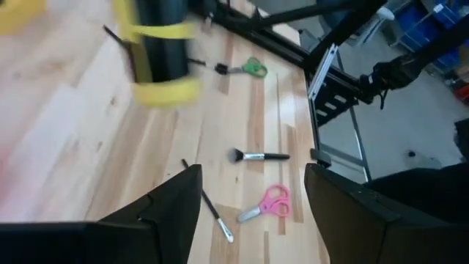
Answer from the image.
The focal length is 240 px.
To line the gripper up with the bottle seen at column 158, row 51, it needs to move 5.0 centimetres to the left.
To bring the jaws onto the bottle seen at column 158, row 51 vertically in the wrist view, the gripper should travel 5.4 centimetres up.
